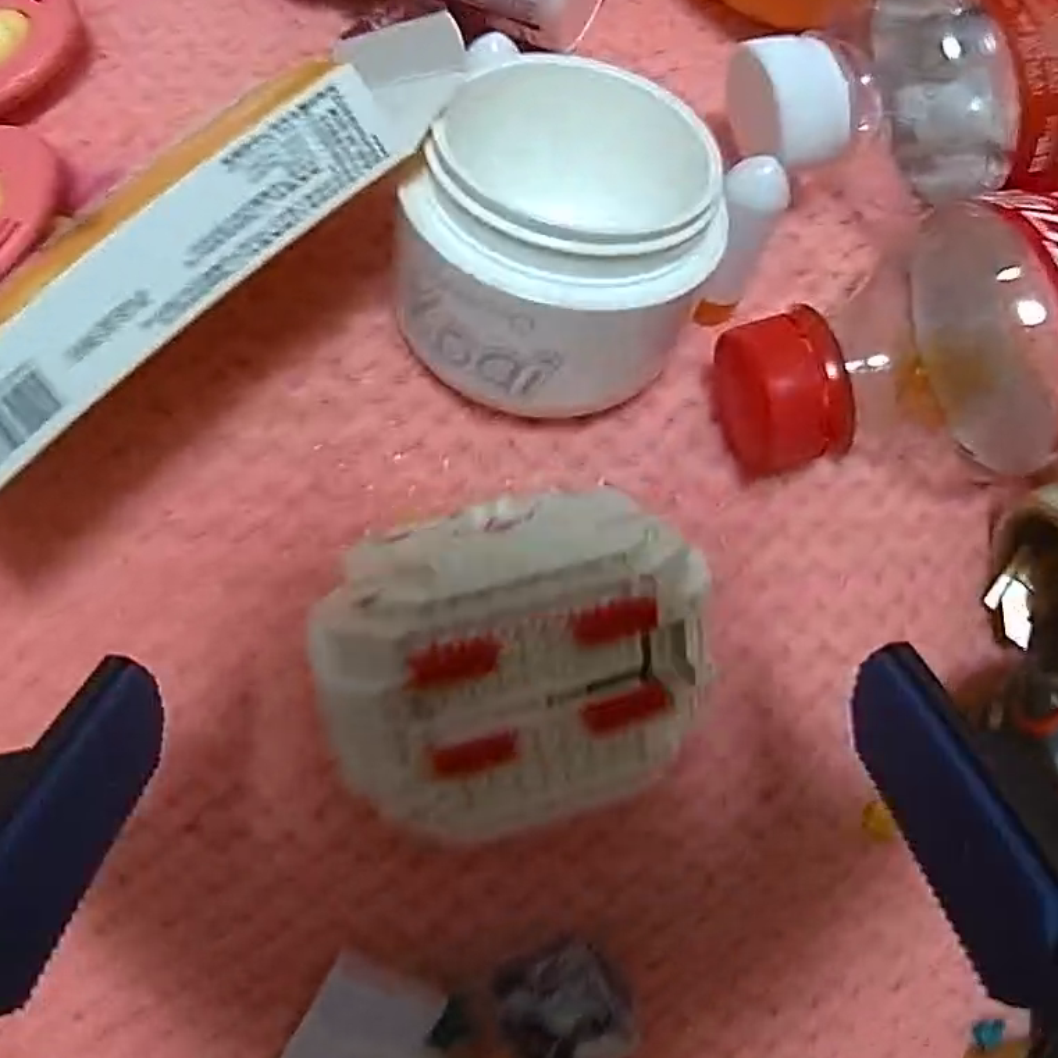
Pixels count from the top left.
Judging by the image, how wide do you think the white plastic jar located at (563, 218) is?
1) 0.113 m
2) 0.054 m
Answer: 2
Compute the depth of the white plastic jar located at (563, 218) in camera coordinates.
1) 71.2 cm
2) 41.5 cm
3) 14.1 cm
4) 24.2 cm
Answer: 3
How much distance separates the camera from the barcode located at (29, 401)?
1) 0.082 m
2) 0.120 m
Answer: 2
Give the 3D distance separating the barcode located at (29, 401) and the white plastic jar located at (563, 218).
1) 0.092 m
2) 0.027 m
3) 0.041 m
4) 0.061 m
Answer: 1
